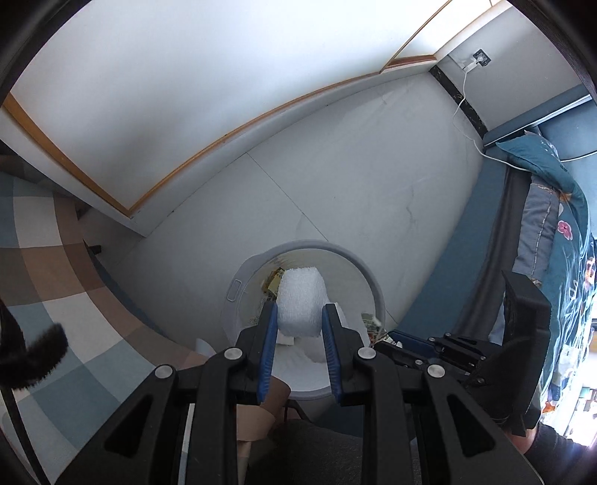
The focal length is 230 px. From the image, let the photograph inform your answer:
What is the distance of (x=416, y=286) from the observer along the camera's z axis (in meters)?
0.58

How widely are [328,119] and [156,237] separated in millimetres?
533

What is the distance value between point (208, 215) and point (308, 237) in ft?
0.73

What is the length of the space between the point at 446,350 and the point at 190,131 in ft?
1.34

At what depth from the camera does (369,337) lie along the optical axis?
0.20 meters

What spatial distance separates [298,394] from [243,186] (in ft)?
1.36

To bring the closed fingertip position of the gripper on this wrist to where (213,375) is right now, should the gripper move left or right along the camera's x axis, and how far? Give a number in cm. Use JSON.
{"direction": "left", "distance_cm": 2.6}

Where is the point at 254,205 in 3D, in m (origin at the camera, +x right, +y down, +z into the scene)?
(-0.093, -0.106, 0.481)

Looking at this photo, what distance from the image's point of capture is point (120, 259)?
15.15 inches

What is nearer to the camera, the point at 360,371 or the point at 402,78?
the point at 360,371

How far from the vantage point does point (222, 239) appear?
456 mm

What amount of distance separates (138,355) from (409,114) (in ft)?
3.25

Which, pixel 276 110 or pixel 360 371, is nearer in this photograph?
pixel 360 371

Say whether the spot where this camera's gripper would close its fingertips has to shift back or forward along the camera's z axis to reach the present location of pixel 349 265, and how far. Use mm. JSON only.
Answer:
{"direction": "forward", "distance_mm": 171}

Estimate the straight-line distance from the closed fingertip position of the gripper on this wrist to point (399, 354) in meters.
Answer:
0.11

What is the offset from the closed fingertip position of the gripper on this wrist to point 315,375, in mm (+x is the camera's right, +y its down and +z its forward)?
(25, 129, 149)

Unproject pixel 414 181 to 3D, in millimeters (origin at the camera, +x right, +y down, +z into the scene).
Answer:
(363, -226, 626)

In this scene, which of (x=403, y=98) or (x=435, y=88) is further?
(x=435, y=88)

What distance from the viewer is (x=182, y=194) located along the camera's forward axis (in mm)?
404

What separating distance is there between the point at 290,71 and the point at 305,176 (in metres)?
0.26

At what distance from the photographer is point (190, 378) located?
65mm

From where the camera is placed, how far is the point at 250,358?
0.07 metres

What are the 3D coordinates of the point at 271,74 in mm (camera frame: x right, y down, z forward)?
(-40, -277, 271)

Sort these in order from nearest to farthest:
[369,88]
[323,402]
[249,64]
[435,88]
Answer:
[249,64] < [323,402] < [369,88] < [435,88]

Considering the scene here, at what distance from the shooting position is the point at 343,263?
0.30 m

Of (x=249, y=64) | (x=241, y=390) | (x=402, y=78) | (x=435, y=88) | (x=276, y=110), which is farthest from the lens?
(x=435, y=88)

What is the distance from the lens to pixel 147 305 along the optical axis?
39.6cm
